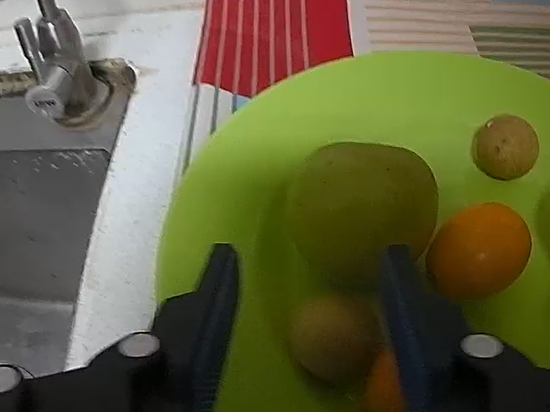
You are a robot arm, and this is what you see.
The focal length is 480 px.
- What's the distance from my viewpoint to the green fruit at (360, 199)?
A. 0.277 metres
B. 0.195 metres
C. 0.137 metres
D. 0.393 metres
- C.
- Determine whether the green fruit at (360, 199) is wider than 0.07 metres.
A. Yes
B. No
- B.
